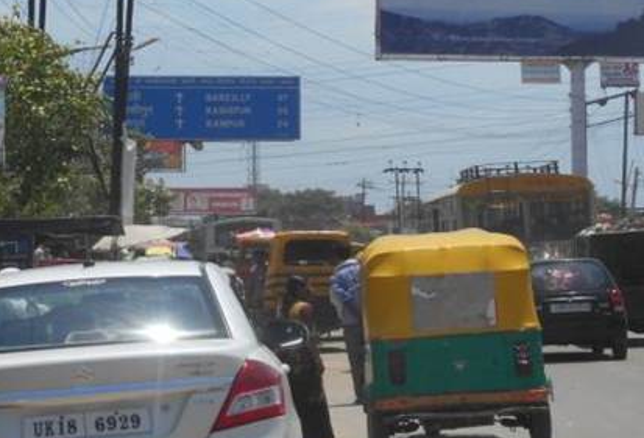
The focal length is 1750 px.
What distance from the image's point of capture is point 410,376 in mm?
14403

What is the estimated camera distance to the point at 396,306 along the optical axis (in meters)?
14.5

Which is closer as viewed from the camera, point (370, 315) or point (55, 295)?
point (55, 295)

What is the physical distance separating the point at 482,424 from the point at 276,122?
41.0 m

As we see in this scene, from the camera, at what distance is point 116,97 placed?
136ft

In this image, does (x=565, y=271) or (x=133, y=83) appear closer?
(x=565, y=271)

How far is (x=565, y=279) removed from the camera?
27028 millimetres

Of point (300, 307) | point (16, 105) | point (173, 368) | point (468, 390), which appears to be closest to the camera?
point (173, 368)

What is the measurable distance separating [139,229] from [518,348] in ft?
80.7

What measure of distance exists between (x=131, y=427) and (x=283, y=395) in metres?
0.77

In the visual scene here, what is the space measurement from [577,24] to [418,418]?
37047mm

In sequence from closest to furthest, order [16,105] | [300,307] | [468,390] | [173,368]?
[173,368] → [468,390] → [300,307] → [16,105]

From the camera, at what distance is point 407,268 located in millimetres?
14596

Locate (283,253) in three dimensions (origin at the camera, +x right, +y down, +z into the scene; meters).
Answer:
(-0.79, 0.70, 35.89)

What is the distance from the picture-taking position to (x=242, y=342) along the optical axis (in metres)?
8.46

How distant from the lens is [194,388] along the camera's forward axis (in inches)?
318

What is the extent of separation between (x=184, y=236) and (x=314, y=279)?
9.99 metres

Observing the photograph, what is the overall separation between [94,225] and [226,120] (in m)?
26.0

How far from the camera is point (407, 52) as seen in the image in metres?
49.7

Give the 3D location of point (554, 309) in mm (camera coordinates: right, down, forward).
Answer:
(3549, 1383, 26691)

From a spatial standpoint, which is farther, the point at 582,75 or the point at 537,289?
the point at 582,75

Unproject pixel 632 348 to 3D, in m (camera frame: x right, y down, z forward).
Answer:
(5.50, 2.30, 30.95)

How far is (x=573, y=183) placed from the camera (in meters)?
39.2
